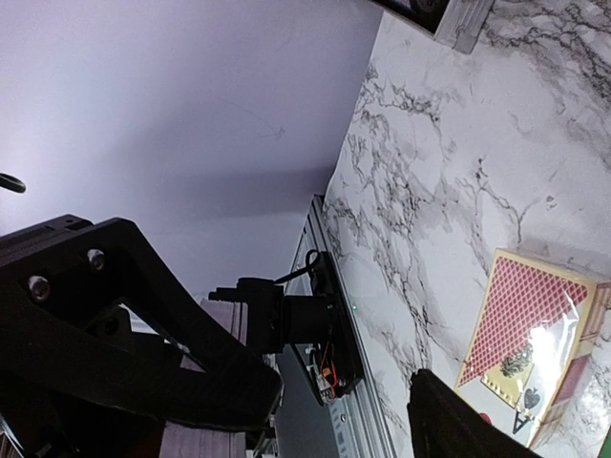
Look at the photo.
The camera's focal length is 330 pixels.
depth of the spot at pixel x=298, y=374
Looks like 54.4 cm.

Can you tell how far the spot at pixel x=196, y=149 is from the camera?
About 47.0 cm.

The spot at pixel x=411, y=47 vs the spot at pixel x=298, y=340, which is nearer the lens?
The spot at pixel x=411, y=47 is in front.

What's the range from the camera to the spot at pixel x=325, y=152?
About 51.1 cm.

